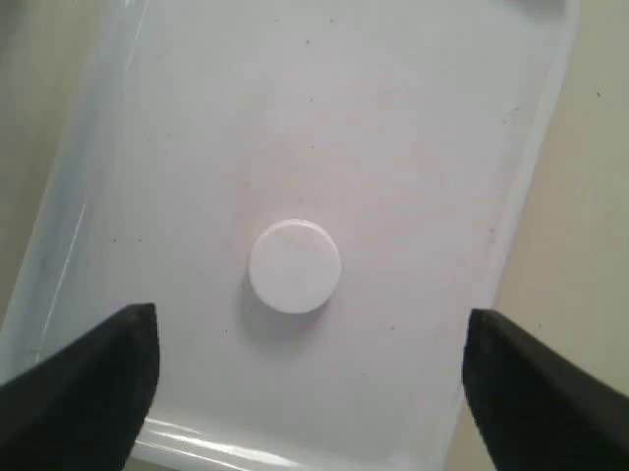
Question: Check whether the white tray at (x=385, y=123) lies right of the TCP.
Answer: Yes.

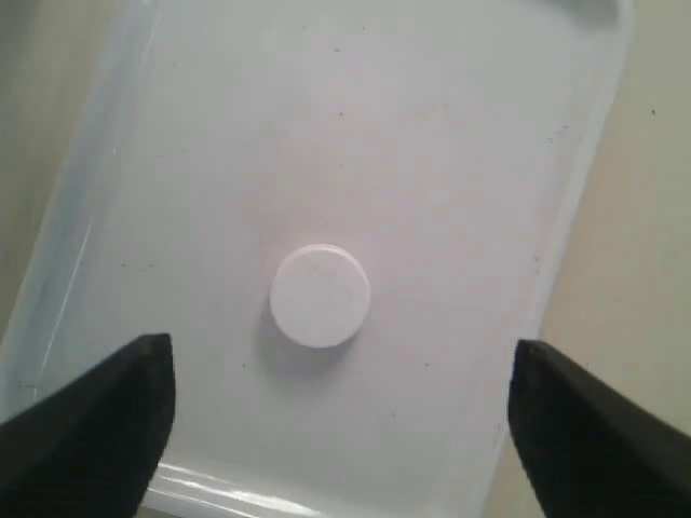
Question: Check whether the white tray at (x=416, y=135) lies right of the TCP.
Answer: Yes.

